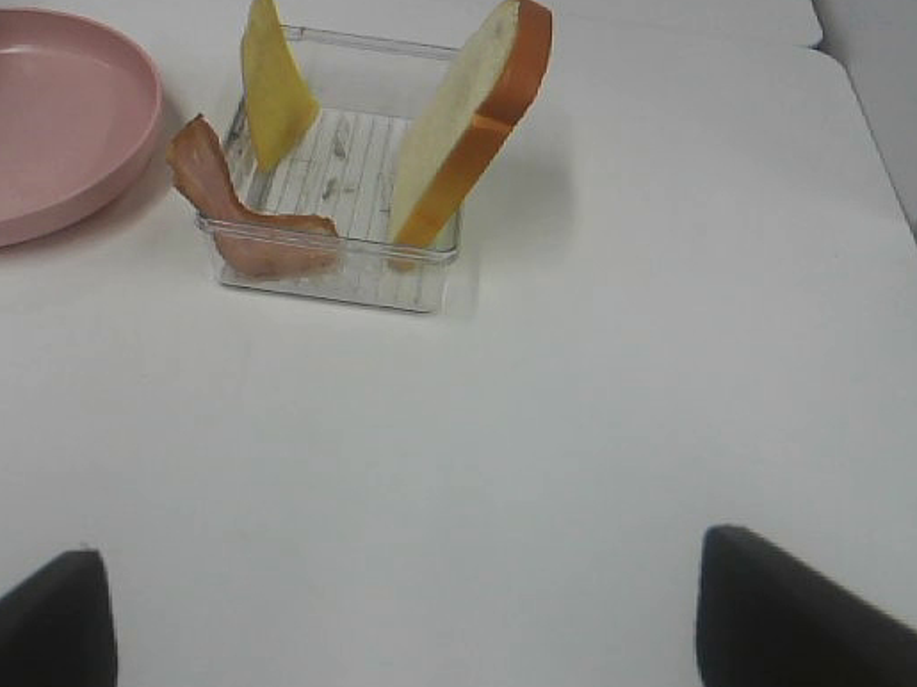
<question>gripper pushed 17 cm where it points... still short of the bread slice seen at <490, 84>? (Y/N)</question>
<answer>Y.</answer>
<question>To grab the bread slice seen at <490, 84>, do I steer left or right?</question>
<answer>Right, no doubt.</answer>
